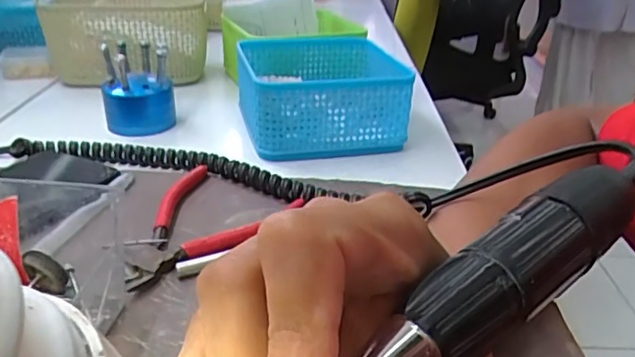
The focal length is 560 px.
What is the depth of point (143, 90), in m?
0.46
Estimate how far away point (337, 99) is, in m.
0.46
